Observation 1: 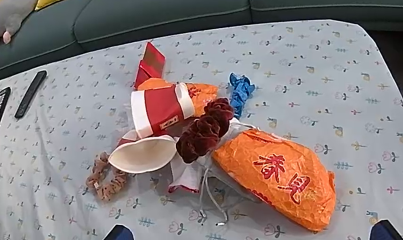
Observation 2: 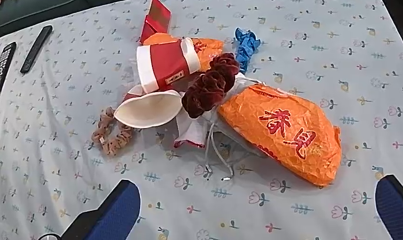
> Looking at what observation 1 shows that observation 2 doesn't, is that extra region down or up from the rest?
up
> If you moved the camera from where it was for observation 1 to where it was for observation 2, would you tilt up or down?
down
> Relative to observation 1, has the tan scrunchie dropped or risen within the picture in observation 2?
risen
